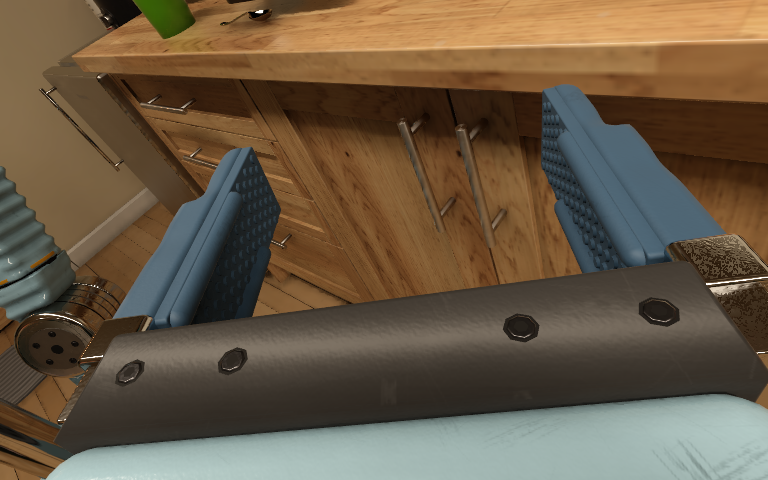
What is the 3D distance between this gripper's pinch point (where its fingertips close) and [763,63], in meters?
0.229

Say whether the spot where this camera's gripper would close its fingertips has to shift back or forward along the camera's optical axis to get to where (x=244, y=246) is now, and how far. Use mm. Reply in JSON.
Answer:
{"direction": "back", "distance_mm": 18}

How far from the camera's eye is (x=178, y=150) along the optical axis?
3.880ft

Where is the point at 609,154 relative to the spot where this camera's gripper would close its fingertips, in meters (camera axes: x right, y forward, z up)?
(0.047, -0.050, -0.009)

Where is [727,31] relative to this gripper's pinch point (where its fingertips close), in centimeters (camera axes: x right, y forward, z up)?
(18.7, 9.4, 8.7)

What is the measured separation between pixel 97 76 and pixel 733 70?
1277 millimetres

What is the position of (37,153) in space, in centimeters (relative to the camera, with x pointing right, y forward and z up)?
(-157.5, 199.5, 39.3)

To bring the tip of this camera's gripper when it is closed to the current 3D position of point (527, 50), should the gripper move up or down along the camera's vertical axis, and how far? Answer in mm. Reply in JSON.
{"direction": "up", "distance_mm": 107}

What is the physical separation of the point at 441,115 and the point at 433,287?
428mm

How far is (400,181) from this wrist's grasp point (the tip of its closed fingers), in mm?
489

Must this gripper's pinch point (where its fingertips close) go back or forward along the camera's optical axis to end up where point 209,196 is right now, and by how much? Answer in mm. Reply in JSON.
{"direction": "back", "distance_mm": 24}

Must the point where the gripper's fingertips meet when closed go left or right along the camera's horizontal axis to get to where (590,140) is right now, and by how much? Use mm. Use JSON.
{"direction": "right", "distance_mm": 46}

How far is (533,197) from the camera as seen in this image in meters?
0.493

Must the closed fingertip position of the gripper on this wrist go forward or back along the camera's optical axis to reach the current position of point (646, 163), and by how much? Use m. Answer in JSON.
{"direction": "back", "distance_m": 0.054}

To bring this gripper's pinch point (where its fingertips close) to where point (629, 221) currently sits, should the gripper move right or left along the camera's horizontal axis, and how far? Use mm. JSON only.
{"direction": "right", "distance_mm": 43}

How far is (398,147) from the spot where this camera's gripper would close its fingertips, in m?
0.438

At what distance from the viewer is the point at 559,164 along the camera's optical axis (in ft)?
0.413

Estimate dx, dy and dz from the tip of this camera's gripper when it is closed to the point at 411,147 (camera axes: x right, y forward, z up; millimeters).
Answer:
(25, 326, 71)

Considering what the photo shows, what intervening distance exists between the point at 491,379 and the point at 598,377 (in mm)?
13

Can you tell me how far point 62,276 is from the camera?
2.044 ft
